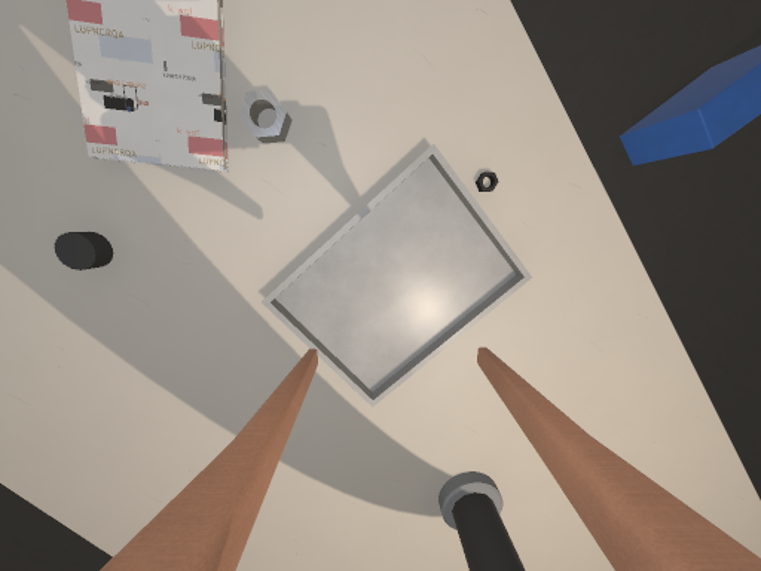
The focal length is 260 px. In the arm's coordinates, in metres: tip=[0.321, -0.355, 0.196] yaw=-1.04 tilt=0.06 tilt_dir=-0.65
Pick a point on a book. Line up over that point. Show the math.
Book: at (152, 81)
Spot straight below the gripper: (378, 283)
Gap right in the image ~ -0.210 m
Gap up in the image ~ 0.199 m
Image right, in the arm's axes = (cos(yaw), sin(yaw)) = (cos(-1.04), sin(-1.04)) = (0.506, -0.862)
Image up, in the arm's axes = (-sin(yaw), cos(yaw)) = (0.862, 0.506)
Move = gap right * image right + gap up * image up = -0.210 * (0.506, -0.862) + 0.199 * (0.862, 0.506) = (0.065, 0.282) m
New position = tip + move = (0.321, -0.355) + (0.065, 0.282) = (0.386, -0.073) m
Length of the move = sqrt(0.065**2 + 0.282**2) = 0.289 m
Lined up before moving (within 0.02 m)? 0.289 >= 0.02, so no
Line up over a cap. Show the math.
Cap: at (83, 250)
Spot straight below the gripper: (378, 283)
Gap right in the image ~ -0.298 m
Gap up in the image ~ 0.043 m
Image right, in the arm's axes = (cos(yaw), sin(yaw)) = (cos(-1.04), sin(-1.04)) = (0.506, -0.862)
Image up, in the arm's axes = (-sin(yaw), cos(yaw)) = (0.862, 0.506)
Move = gap right * image right + gap up * image up = -0.298 * (0.506, -0.862) + 0.043 * (0.862, 0.506) = (-0.114, 0.279) m
New position = tip + move = (0.321, -0.355) + (-0.114, 0.279) = (0.207, -0.076) m
Length of the move = sqrt((-0.114)**2 + 0.279**2) = 0.301 m
Lined up before moving (within 0.02 m)? 0.301 >= 0.02, so no
